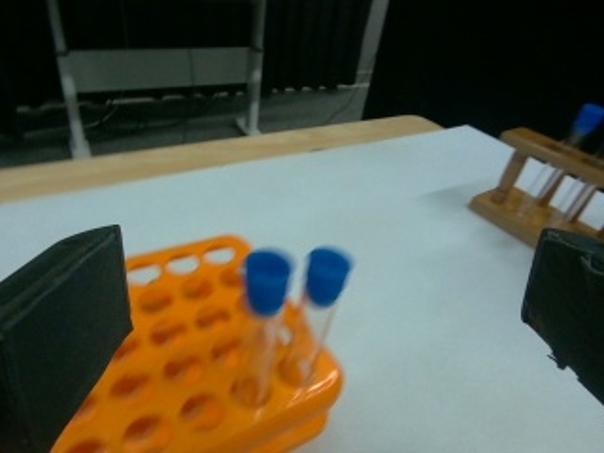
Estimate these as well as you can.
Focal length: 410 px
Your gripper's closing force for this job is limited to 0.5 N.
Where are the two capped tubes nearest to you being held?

In the orange rack

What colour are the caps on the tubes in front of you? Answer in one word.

Blue

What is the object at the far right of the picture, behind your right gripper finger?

It is a wooden rack holding test tubes.

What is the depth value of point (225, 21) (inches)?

75.6in

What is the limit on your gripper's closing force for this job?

Your gripper's closing force is limited to 0.5 N.

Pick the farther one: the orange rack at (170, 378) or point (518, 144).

point (518, 144)

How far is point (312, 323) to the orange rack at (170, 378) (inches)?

2.8in

